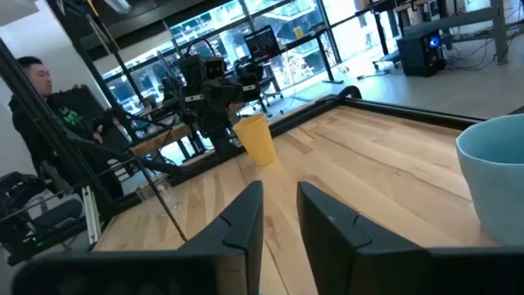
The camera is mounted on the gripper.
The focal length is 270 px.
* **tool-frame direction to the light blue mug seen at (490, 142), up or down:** down
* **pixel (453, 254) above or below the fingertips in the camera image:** below
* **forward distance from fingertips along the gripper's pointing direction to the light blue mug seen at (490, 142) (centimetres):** 14.9
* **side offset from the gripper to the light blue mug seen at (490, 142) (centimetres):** right: 21.4
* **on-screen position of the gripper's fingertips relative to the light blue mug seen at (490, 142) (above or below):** below
